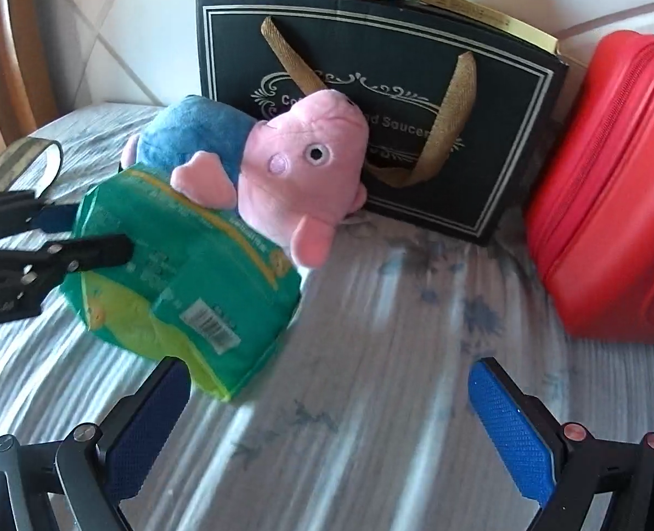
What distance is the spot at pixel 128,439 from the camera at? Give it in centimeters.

about 6.7 centimeters

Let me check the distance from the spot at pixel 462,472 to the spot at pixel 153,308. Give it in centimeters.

about 20.2 centimeters

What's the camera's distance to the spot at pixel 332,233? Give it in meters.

about 0.239 meters

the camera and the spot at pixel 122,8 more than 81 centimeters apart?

no

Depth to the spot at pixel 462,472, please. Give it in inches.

about 6.4 inches

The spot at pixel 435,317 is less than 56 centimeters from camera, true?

yes

